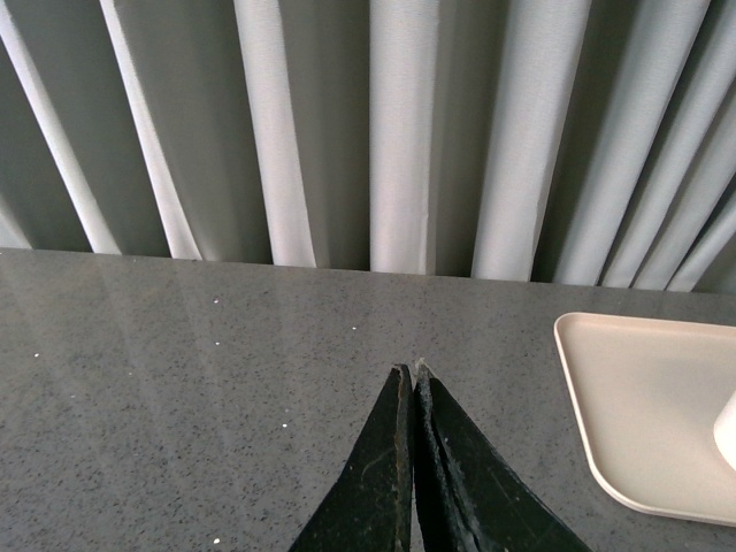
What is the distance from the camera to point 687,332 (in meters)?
0.480

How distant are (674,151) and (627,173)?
0.044 meters

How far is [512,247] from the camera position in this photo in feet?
1.803

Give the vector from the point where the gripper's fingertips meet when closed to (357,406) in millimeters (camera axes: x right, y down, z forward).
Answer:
(-17, 86, 298)

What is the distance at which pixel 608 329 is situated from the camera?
488 mm

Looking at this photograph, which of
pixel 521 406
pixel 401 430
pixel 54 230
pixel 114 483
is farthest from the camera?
pixel 54 230

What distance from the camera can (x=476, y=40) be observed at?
0.443m

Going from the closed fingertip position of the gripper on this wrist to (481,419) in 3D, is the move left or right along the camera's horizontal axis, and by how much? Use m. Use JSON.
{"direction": "right", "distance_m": 0.088}

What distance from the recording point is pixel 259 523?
1.023 ft

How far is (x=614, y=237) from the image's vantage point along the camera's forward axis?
520mm

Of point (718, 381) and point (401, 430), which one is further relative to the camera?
point (718, 381)

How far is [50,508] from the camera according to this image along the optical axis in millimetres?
321

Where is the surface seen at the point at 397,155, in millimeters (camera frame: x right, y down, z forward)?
(32, -135, 488)

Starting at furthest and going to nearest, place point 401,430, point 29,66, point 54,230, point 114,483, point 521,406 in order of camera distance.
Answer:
point 54,230
point 29,66
point 521,406
point 114,483
point 401,430

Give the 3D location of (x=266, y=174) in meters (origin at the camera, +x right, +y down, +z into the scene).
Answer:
(-0.115, -0.125, 0.524)

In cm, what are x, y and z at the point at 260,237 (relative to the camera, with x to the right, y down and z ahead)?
(-14.8, -6.4, 64.0)

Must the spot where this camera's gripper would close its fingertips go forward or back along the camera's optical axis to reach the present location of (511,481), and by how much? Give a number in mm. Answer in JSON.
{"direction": "back", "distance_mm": 35}

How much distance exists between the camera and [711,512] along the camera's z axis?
31.8 cm

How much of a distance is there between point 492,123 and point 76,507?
499mm

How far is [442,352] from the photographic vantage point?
0.459 meters

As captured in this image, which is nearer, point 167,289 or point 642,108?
point 642,108

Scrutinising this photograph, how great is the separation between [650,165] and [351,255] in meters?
0.357

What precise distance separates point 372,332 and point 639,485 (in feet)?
0.869

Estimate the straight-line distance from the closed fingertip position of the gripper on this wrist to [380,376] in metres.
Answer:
0.335

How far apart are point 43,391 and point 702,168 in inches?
26.23

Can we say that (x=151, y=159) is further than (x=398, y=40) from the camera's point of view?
Yes

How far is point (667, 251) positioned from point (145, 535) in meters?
0.572
